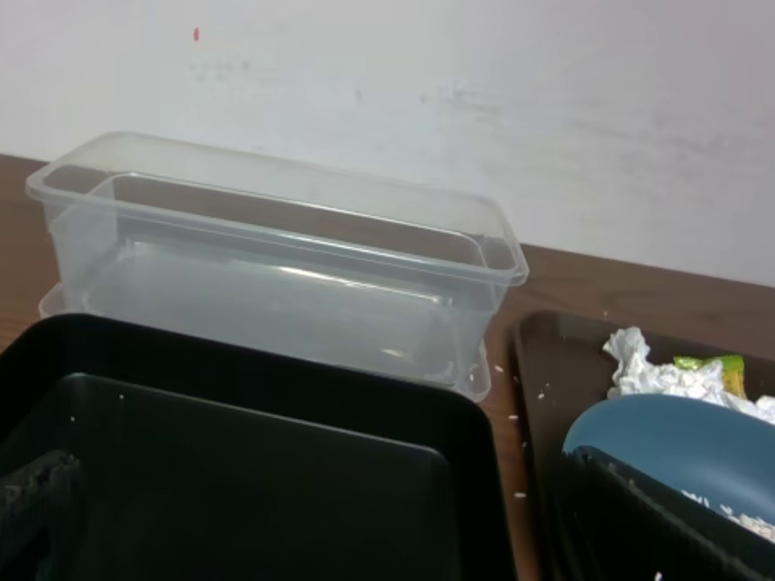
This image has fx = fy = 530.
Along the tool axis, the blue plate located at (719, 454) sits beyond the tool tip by 169 mm.
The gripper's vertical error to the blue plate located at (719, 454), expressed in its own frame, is 155 mm down.
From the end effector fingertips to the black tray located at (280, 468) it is 211 mm.
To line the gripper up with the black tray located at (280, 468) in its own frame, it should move 21 mm to the left and 147 mm down.
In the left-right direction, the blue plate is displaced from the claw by 244 mm to the right.
